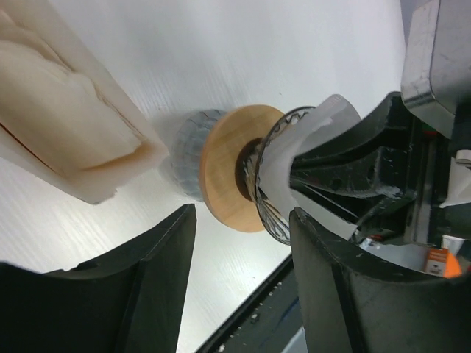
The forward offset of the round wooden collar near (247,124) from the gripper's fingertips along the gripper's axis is 11cm.
